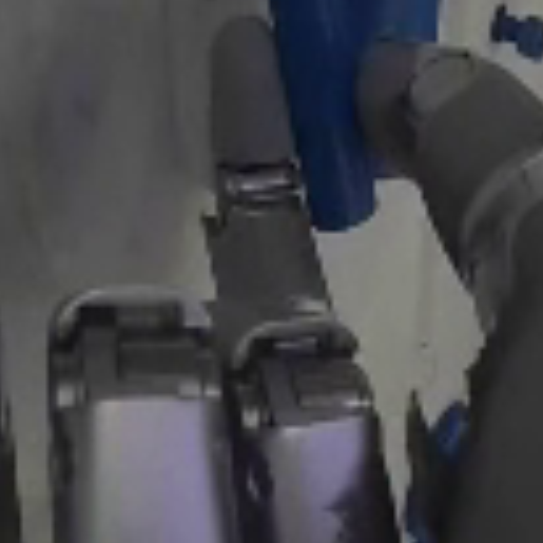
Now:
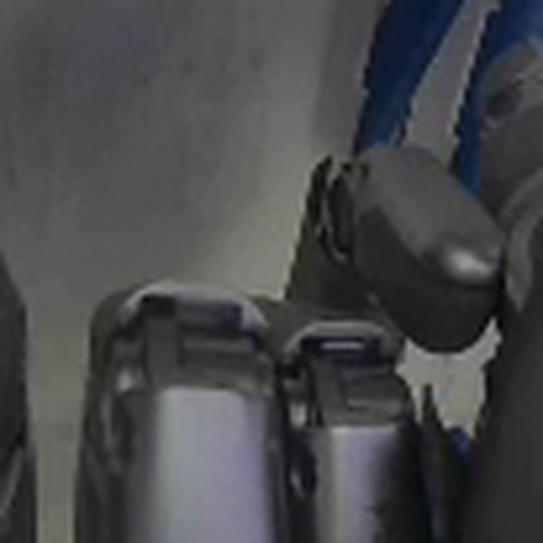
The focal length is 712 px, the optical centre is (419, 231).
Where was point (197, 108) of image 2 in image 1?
[41, 180]
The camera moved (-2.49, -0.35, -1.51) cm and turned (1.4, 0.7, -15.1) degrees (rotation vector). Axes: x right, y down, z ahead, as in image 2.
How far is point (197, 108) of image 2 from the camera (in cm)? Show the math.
In image 1: (41, 180)
Lens distortion: too large to triangulate
Depth by eye ≈ 14.1 cm
